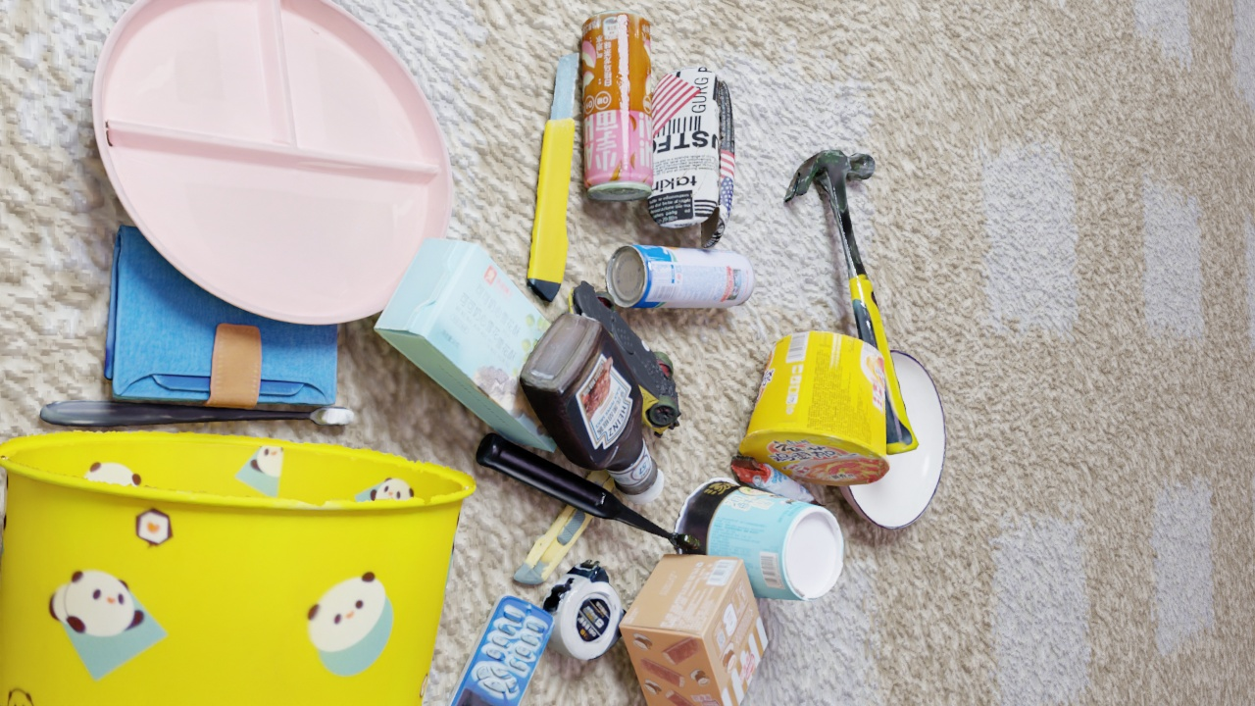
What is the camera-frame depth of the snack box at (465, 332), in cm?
63.8
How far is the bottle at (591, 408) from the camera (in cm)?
68.6
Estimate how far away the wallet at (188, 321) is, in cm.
56.0
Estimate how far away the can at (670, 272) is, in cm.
79.0
